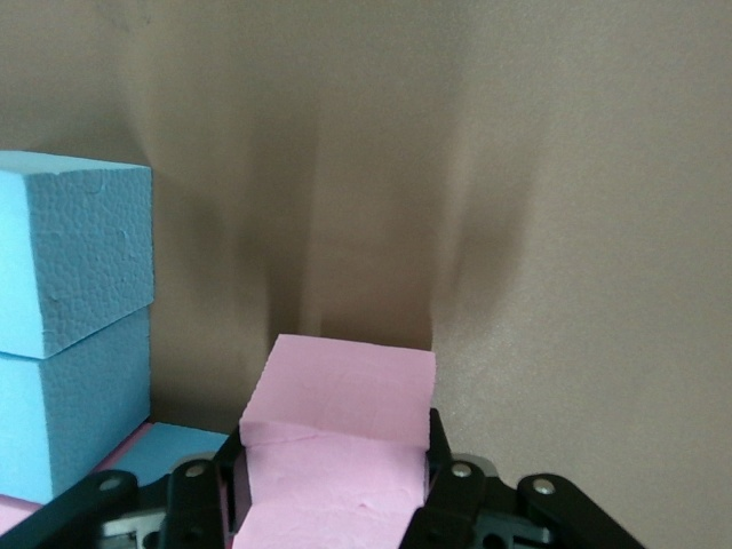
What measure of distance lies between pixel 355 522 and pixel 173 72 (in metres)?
0.173

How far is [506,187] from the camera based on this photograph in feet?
0.534

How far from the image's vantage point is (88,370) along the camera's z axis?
165 millimetres

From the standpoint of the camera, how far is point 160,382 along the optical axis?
20.8 cm

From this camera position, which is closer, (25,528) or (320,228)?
(25,528)

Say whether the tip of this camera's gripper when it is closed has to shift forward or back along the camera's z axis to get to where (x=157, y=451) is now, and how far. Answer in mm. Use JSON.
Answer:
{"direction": "forward", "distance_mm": 31}

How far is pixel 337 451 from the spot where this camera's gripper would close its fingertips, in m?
0.037

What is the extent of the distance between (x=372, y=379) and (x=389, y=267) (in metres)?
0.048

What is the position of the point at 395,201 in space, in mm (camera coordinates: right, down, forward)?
(10, -30, 170)

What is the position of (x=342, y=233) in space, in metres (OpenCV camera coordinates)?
(-0.011, -0.018, 0.176)

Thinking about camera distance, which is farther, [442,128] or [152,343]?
[152,343]

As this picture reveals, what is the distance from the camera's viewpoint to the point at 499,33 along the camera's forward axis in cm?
15.0

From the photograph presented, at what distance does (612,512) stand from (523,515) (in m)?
0.119

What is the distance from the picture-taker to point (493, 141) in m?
0.159

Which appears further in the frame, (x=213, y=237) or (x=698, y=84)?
(x=213, y=237)

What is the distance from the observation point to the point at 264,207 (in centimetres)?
17.8

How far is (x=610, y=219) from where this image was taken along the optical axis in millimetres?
161

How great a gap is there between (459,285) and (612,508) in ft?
0.399

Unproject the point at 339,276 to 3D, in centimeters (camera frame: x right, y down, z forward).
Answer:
(-1.2, -0.1, 18.1)

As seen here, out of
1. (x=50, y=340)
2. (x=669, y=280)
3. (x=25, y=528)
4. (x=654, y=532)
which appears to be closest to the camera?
(x=25, y=528)

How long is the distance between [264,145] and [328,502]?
0.421 feet

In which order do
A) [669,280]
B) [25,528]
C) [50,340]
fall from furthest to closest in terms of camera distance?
[669,280] > [50,340] > [25,528]

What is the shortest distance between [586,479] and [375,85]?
0.603 feet

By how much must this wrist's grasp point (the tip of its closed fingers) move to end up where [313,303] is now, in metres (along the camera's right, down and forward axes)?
(-0.013, -0.052, 0.021)

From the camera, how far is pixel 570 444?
0.611ft

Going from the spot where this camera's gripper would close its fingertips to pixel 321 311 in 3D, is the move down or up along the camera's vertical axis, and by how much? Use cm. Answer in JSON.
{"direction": "up", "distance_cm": 4.9}

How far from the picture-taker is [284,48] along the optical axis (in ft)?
0.528
